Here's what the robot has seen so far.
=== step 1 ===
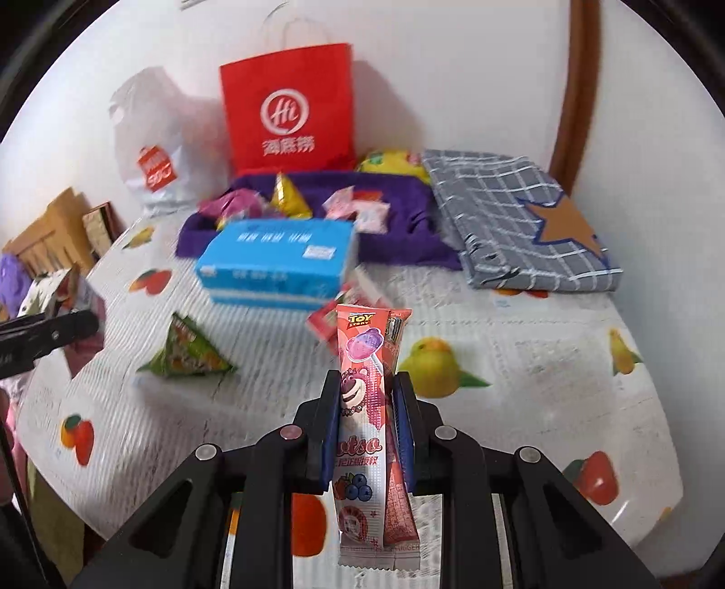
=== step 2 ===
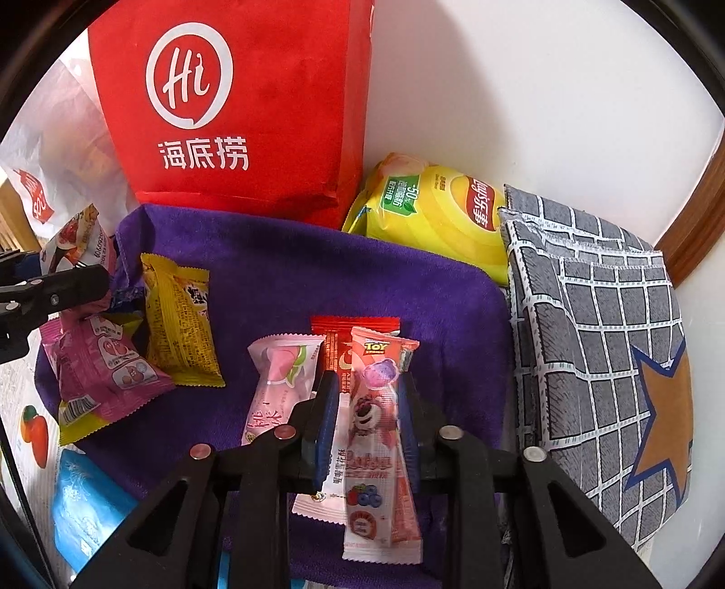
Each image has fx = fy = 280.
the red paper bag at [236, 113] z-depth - 0.128 meters
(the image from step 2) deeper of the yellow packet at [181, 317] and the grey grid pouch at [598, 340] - The grey grid pouch
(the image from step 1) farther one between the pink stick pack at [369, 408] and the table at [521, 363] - The table
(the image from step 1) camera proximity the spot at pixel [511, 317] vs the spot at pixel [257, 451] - The spot at pixel [257, 451]
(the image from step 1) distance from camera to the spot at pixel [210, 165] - 0.422 meters
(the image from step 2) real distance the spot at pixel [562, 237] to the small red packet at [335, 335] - 0.208 meters
